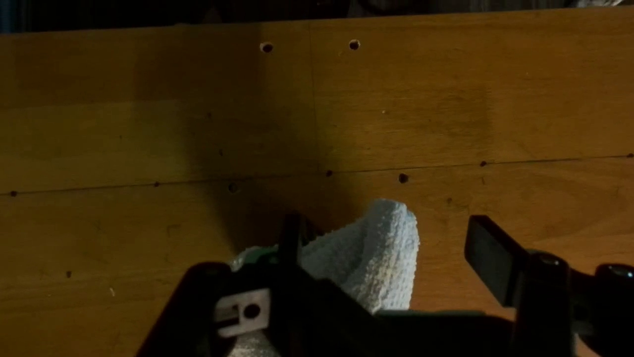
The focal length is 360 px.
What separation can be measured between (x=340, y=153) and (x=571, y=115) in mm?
226

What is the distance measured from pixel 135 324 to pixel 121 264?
0.187 feet

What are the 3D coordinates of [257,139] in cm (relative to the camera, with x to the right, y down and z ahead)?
(-5.6, -3.9, 33.7)

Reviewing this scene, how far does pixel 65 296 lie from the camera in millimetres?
333

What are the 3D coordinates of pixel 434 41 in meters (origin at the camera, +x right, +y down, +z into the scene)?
(0.109, -0.131, 0.342)

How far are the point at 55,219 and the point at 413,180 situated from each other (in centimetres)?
33.2

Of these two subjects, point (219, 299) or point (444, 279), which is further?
point (444, 279)

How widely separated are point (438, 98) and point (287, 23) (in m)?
0.158

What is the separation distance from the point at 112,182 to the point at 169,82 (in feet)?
0.346

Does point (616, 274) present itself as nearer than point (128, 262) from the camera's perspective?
Yes

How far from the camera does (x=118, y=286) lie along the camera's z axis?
335mm

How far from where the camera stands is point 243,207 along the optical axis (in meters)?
0.338

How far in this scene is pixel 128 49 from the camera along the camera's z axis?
0.331 meters

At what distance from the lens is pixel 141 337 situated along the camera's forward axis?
337 millimetres

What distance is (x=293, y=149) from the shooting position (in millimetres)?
339

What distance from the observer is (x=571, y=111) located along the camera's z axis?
34.9 cm

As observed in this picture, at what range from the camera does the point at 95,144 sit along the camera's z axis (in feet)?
1.089

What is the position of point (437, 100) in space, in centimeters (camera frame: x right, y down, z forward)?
(11.2, -7.5, 34.3)

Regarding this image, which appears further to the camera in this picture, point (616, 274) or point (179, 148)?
point (179, 148)

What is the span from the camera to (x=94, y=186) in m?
0.332

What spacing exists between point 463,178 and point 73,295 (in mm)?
379
